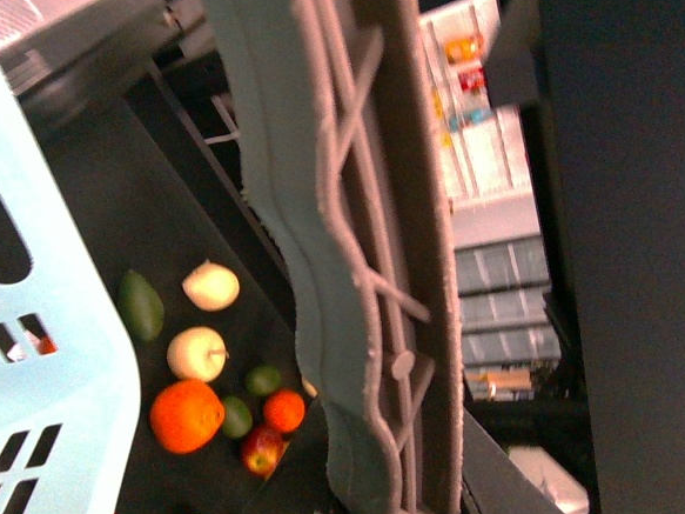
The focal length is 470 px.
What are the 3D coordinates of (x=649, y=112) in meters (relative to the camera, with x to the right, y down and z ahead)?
(0.154, -0.073, 0.239)

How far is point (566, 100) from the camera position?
0.250 metres

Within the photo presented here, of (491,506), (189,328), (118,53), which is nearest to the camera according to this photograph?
(491,506)

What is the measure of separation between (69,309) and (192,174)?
0.593 metres

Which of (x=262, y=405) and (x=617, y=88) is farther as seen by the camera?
(x=262, y=405)

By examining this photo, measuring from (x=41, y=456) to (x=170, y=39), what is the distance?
0.551 metres

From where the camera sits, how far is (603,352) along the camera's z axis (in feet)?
1.208

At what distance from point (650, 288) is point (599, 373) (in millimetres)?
104

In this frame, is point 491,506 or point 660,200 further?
point 660,200

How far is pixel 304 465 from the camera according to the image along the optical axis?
67 millimetres

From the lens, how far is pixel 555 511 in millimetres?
60

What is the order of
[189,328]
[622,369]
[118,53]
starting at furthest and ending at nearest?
[189,328]
[118,53]
[622,369]

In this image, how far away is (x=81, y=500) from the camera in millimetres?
195

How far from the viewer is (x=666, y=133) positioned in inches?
9.57

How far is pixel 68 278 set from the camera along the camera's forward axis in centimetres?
21.5

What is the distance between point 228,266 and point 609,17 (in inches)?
29.29

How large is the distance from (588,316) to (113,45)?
539mm

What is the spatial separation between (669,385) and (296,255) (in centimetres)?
41.8

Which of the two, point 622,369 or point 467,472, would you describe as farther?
point 622,369

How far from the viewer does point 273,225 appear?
64 mm

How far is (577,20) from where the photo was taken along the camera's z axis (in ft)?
0.733

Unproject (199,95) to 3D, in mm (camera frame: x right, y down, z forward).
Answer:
(-226, -254, 739)

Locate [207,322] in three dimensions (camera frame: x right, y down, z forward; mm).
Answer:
(-229, 112, 787)
